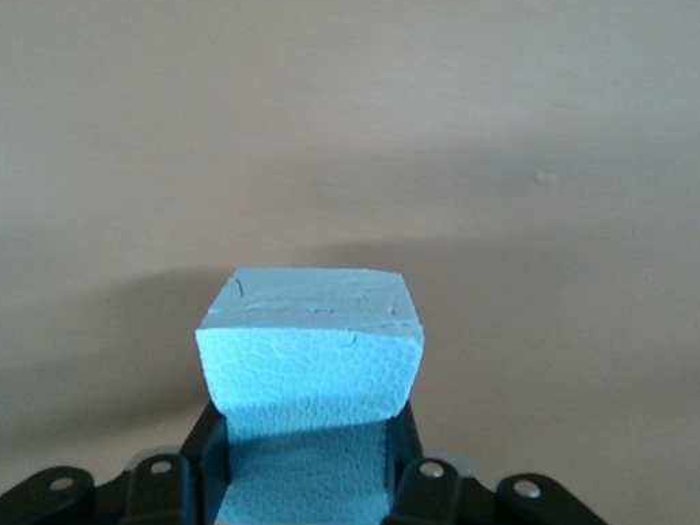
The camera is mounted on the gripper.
[request] Give me the range from the camera to point <341, 117>. Give it in mm.
[reply] 263
[request] Which of these two is further from the camera: the blue block at pixel <310, 391>, point <654, 120>?
[reply] point <654, 120>
[request] the depth at point <120, 497>? Give it in mm.
[reply] 113
[request] What is the Euclidean distance between point <120, 497> and point <401, 70>? Give it in mm.
[reply] 226
